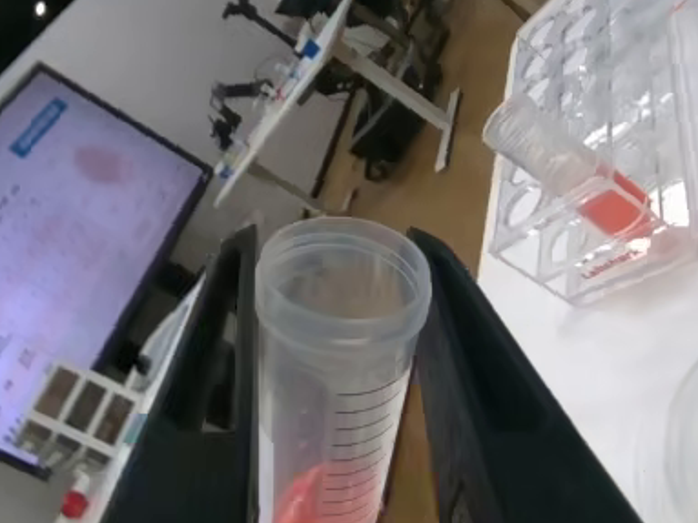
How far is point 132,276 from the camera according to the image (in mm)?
2949

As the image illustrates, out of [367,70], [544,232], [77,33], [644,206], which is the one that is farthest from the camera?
[77,33]

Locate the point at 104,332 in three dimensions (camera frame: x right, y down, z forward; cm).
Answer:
(-119.6, 34.8, 276.0)

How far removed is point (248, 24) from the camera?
445.7 centimetres

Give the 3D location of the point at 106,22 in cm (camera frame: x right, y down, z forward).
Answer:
(-163.0, -160.7, 381.3)

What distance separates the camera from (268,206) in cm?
409.2

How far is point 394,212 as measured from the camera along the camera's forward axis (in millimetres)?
2855

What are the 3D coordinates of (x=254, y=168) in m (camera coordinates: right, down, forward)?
(-0.526, -0.509, 3.205)

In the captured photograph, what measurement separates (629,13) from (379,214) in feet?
8.105

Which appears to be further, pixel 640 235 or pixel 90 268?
pixel 90 268

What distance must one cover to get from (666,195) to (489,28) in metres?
2.982

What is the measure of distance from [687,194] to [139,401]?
5.429 feet

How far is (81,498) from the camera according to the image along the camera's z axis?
166.2 centimetres

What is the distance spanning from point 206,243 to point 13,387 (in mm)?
1553

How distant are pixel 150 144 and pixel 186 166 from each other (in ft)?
0.790

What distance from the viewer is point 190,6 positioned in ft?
13.899

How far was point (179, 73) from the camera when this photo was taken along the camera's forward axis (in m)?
3.981

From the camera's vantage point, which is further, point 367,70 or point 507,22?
point 507,22

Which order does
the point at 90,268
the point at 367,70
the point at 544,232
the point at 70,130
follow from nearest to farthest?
the point at 544,232
the point at 367,70
the point at 90,268
the point at 70,130

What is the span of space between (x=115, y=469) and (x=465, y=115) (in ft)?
6.748

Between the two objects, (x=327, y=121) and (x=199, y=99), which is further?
(x=327, y=121)

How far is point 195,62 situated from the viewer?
4.088 m

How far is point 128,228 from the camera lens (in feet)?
9.954
